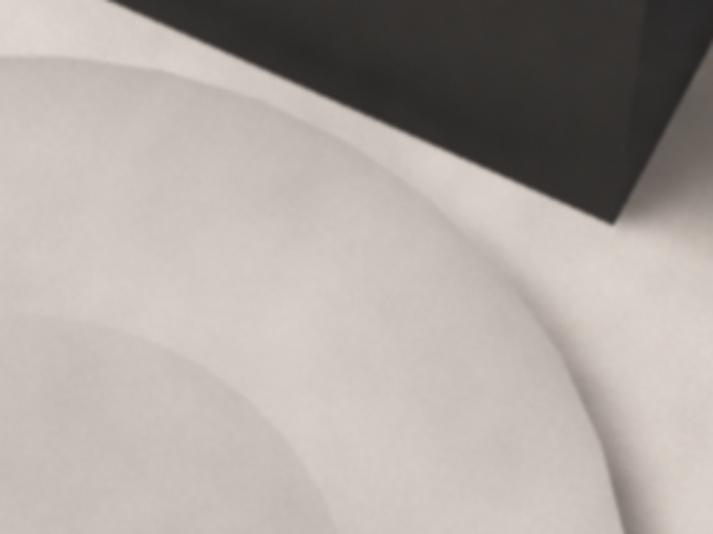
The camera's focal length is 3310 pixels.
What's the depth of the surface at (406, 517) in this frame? roughly 562 millimetres
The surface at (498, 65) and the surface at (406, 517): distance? roughly 79 millimetres
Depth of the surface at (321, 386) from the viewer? roughly 574 millimetres
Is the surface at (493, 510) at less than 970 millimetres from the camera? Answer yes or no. yes
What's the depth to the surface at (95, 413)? roughly 576 millimetres
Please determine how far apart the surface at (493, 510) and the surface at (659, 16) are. roughly 88 millimetres
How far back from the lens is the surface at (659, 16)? roughly 546 millimetres
